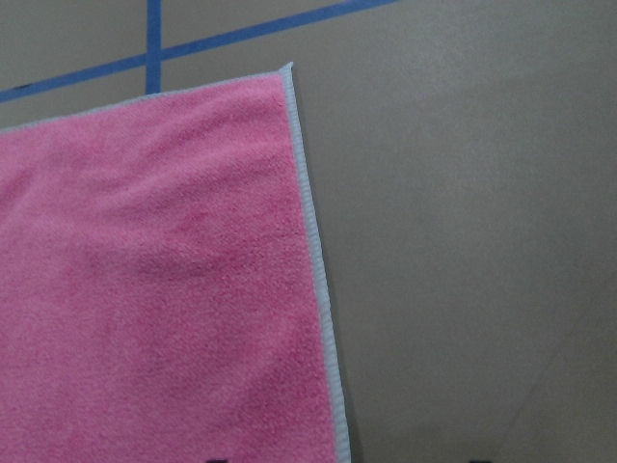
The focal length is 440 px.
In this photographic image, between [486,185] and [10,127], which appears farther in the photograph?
[10,127]

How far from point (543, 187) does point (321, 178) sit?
0.105 metres

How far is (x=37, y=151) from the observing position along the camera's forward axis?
0.884 feet

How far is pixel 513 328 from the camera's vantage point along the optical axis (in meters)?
0.187

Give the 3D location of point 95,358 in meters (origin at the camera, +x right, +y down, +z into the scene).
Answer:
(-0.101, 0.061, 0.211)

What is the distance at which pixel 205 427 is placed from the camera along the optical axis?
193 mm

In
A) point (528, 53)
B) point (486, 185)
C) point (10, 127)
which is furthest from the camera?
point (10, 127)

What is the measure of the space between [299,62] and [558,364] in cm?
20.3

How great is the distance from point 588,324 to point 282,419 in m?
0.133

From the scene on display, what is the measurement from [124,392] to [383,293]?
12.6 cm

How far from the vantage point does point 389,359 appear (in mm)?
192

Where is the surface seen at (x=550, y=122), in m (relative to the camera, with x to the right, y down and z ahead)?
(0.119, -0.052, 0.217)

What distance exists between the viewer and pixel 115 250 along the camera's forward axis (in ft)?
0.754

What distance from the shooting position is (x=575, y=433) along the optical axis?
170mm

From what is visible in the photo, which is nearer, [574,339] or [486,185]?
[574,339]

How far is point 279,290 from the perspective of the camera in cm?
21.0

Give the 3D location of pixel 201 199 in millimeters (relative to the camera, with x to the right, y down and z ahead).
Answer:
(-57, -16, 235)

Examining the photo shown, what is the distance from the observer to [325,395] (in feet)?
0.624

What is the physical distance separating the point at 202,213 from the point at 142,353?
0.243ft

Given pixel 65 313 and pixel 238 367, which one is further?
pixel 65 313

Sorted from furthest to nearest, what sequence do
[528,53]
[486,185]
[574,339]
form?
[528,53], [486,185], [574,339]

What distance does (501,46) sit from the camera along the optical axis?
0.238 metres

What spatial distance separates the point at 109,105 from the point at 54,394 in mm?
169
